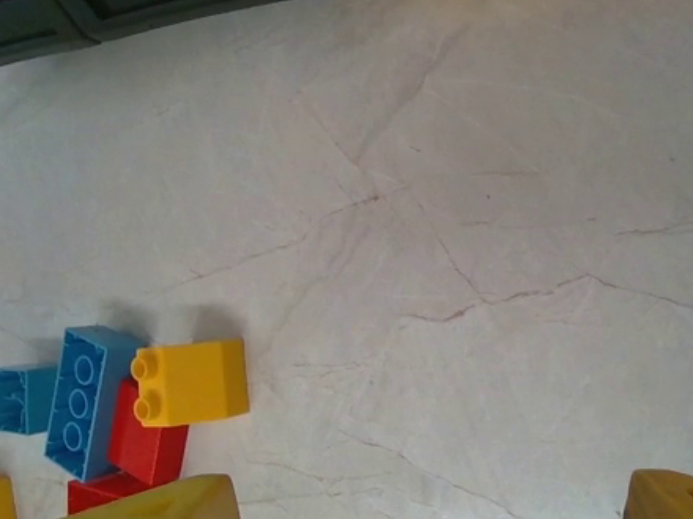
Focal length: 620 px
Which is safer from a crop that removes the top part of the photo, the blue brick at (96,357) or the red lego at (148,453)?

The red lego.

If you faced the camera, which of your ears, right or left, would be nearer to the red lego at (148,453)?

Right.

Reading the image from its top edge downward, does the red lego at (148,453) come after the blue brick at (96,357)?

Yes.

